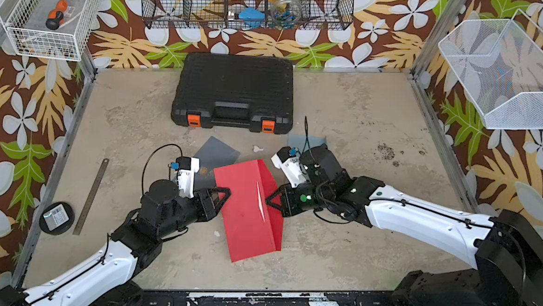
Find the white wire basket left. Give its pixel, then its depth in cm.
(50, 12), 82.2 cm
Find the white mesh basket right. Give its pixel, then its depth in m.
(515, 76), 0.825 m
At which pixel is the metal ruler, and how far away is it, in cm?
(85, 211), 91.1 cm
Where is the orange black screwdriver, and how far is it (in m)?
(56, 18), 0.808 m
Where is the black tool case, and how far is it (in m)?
(247, 91), 1.122 m
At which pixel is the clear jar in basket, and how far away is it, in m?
(285, 6), 0.997 m
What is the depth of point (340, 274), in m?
0.816
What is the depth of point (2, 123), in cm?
80.3
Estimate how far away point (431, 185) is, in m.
0.960
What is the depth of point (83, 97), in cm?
122.3
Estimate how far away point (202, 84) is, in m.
1.100
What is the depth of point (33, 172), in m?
0.932
